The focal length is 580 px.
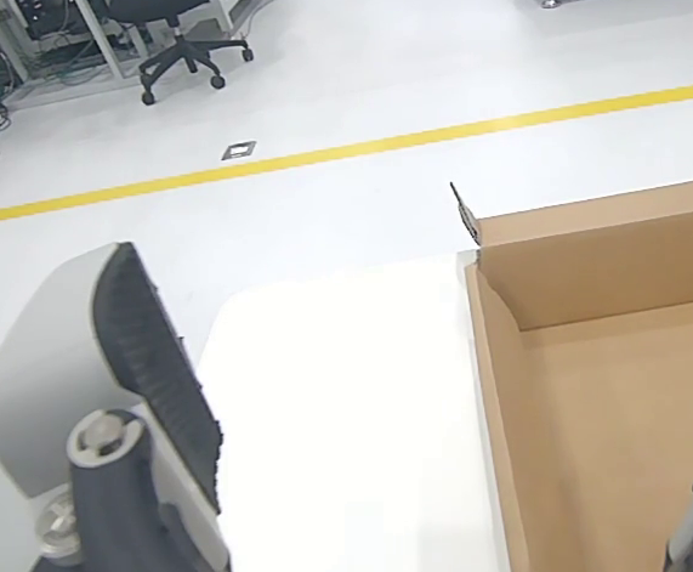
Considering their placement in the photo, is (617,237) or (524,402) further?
(617,237)

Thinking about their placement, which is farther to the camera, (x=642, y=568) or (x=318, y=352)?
(x=318, y=352)

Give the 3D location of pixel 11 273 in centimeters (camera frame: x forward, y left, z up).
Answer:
(213.2, 113.1, 4.2)

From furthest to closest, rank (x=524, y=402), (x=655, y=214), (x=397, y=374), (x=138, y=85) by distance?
(x=138, y=85) > (x=397, y=374) > (x=655, y=214) > (x=524, y=402)

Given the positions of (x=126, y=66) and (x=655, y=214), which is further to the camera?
(x=126, y=66)

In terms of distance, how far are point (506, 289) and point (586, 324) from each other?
6.1cm

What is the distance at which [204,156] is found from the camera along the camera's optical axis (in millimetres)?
2419

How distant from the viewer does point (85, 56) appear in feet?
12.213

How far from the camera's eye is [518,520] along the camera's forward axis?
0.749 feet

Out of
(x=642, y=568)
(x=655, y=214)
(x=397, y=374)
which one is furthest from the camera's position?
(x=397, y=374)

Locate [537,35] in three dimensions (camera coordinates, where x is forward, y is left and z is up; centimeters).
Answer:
(248.9, -85.1, 113.2)

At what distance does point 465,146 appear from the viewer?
6.446ft

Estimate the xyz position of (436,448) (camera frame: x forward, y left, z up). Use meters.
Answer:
(0.358, -0.055, -0.101)

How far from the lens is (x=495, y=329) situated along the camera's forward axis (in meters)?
0.329

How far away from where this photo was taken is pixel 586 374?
348 mm

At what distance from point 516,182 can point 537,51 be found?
0.967m

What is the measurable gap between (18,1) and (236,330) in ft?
13.360

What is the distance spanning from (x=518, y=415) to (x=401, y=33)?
9.647ft

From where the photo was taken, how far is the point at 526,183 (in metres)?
1.727

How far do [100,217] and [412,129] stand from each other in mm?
1188

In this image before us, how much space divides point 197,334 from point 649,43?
2.056m

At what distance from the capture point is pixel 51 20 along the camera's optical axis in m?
3.724

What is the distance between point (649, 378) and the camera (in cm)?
33.1
